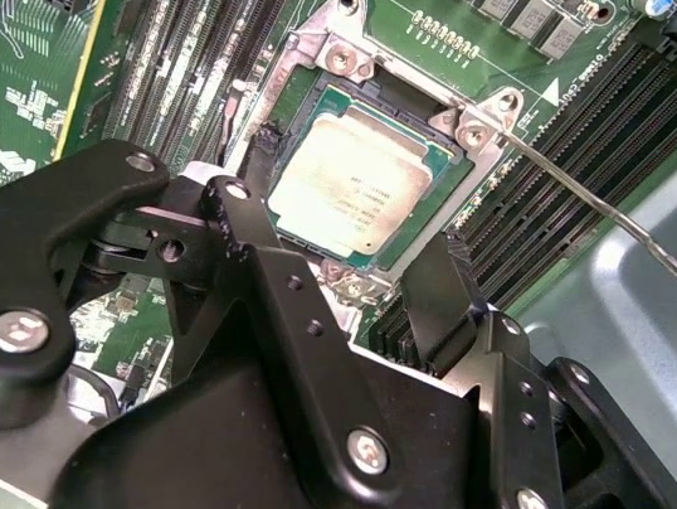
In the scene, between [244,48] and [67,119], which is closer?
[67,119]

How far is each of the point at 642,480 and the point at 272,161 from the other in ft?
0.402

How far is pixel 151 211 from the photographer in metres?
0.096

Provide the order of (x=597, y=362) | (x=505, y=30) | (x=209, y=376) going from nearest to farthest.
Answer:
(x=209, y=376)
(x=505, y=30)
(x=597, y=362)

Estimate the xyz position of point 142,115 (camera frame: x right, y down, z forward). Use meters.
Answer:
(-0.060, -0.043, 0.148)

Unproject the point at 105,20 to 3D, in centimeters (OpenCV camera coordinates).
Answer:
(-5.3, -5.3, 10.8)

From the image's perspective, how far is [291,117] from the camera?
0.151 metres

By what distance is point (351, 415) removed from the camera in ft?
0.221

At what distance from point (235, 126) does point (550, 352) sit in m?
0.136

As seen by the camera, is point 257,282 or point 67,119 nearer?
point 257,282

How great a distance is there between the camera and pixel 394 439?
6.8 centimetres

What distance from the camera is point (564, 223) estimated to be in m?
0.175

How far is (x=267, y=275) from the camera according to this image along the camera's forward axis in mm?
85

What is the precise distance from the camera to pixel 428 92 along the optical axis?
0.140 metres

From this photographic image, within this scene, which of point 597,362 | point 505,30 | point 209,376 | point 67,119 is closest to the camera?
point 209,376

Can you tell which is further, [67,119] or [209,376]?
[67,119]

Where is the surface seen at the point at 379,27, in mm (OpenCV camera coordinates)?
(11, -63, 137)

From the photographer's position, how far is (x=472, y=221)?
17.5 centimetres

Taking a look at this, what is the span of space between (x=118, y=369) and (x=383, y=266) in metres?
0.131

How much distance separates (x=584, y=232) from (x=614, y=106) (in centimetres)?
4.5

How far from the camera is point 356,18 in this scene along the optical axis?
134 millimetres

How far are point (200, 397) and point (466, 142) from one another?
11.4 centimetres

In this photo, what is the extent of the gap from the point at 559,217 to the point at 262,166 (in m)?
0.102
